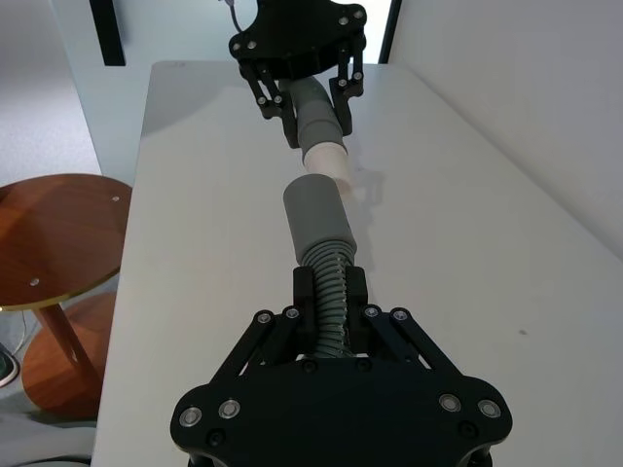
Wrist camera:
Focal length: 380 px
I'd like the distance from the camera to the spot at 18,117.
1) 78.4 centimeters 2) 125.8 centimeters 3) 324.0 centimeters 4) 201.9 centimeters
4)
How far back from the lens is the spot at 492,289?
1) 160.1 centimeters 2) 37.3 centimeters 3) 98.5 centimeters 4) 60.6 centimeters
2)
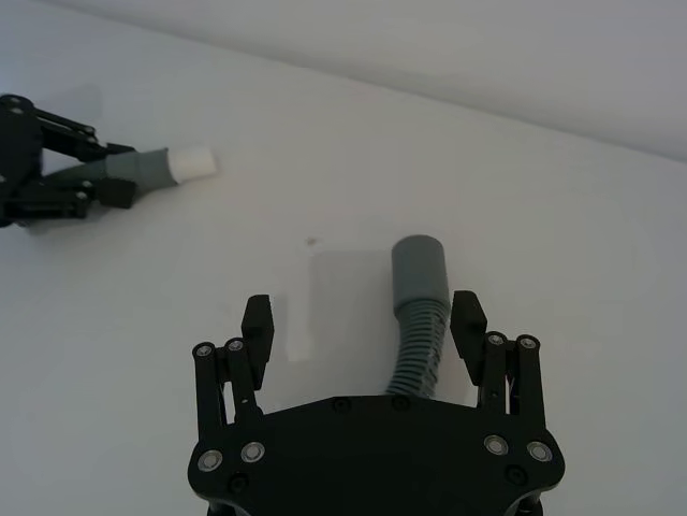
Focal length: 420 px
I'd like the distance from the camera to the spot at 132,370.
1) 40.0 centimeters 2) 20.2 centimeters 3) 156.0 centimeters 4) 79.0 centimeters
2)
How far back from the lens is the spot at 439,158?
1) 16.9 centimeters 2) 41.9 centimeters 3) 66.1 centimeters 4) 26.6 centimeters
4)
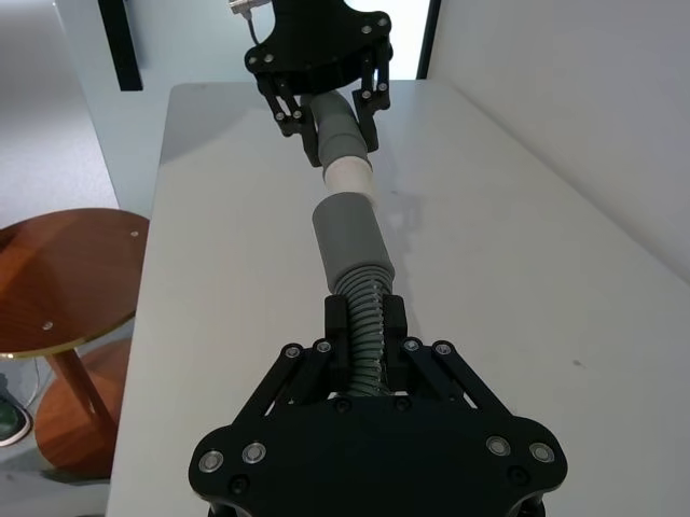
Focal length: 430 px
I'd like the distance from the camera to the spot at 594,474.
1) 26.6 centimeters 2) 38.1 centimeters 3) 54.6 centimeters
1)
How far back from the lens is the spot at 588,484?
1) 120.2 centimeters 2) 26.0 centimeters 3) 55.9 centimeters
2)
